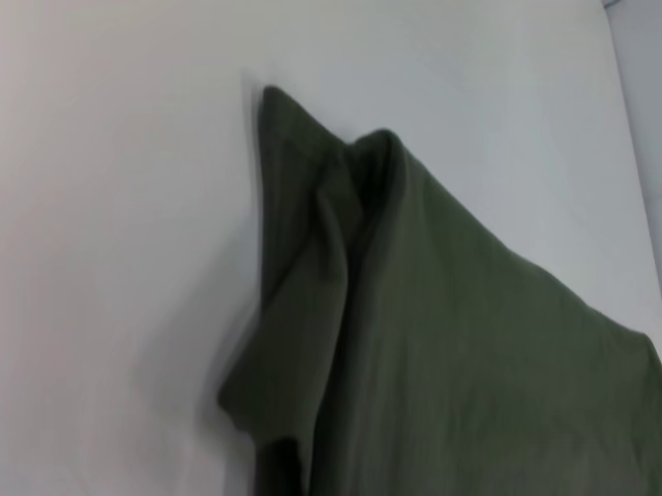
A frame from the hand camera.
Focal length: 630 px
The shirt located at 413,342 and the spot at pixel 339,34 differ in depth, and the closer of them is the shirt located at 413,342.
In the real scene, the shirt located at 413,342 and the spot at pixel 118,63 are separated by sixteen centimetres, point to point.
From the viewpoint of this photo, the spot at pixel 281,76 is twenty-nine centimetres away.
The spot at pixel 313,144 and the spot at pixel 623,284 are fifty-five centimetres apart.
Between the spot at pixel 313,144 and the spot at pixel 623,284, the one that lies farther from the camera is the spot at pixel 623,284.
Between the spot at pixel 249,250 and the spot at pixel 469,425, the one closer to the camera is the spot at pixel 249,250.
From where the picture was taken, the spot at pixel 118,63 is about twenty-two centimetres away.
